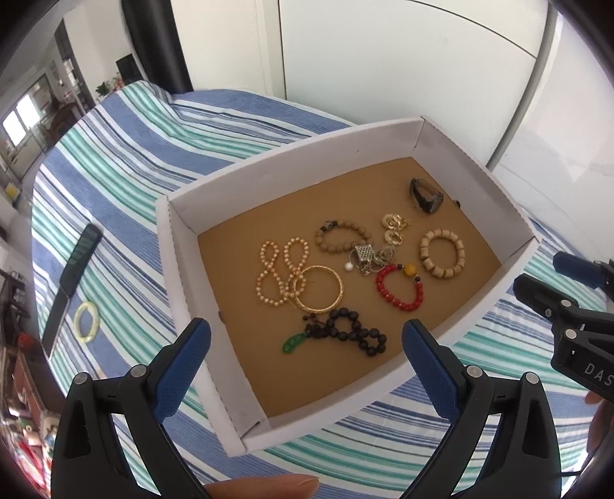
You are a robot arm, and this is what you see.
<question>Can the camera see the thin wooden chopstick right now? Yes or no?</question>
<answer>no</answer>
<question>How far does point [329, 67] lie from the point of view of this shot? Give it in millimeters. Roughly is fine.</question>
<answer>~388 mm</answer>
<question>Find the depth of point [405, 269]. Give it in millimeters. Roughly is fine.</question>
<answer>~314 mm</answer>
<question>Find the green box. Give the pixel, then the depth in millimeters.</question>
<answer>not found</answer>
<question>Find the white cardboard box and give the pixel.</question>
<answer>[180, 245]</answer>
